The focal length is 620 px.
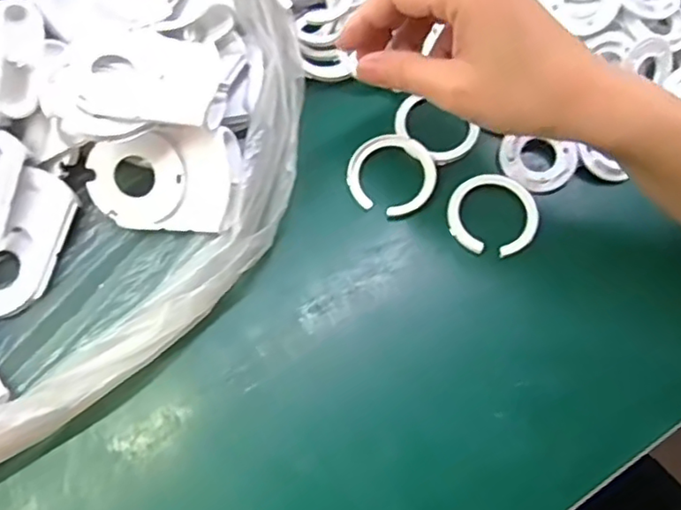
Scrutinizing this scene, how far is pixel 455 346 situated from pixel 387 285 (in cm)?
5.0

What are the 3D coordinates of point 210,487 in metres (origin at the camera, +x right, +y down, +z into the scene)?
(-0.065, 0.116, 0.308)

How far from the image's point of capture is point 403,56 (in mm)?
310

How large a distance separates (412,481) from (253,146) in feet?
0.650

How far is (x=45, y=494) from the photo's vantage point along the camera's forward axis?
1.025ft

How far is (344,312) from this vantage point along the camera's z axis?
1.122 feet

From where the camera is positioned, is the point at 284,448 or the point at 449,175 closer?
the point at 284,448

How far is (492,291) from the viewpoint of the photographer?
34.5cm

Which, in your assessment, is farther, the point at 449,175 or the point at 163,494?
the point at 449,175

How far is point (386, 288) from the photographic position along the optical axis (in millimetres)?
346

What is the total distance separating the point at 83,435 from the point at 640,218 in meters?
0.330

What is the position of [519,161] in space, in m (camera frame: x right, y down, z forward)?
(0.108, -0.056, 0.370)

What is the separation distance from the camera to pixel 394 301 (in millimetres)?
344

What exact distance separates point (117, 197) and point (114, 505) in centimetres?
16.4

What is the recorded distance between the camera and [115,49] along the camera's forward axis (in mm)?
340

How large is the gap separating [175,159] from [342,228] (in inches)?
4.03

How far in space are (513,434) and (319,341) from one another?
4.42 inches

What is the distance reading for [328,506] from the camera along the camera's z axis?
0.307 m

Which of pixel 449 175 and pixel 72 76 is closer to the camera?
pixel 72 76

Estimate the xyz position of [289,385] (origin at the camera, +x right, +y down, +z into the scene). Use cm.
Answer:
(-2.7, 6.9, 32.7)

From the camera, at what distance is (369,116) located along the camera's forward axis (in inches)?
15.20
